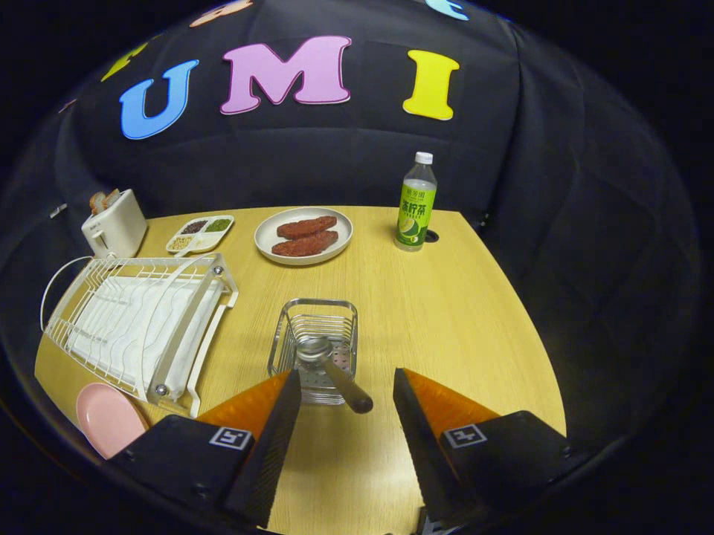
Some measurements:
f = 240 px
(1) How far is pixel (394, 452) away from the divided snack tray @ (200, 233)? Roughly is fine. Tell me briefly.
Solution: Around 60 cm.
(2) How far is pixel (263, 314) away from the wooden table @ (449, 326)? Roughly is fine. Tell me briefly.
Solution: Around 27 cm.
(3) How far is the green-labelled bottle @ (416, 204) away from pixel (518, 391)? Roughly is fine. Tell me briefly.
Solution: Around 38 cm.
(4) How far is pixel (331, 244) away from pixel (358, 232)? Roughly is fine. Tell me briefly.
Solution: Around 8 cm.
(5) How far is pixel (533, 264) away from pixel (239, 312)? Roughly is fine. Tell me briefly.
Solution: Around 85 cm.
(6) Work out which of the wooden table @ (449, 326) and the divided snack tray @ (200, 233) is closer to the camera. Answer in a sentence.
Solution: That's the wooden table.
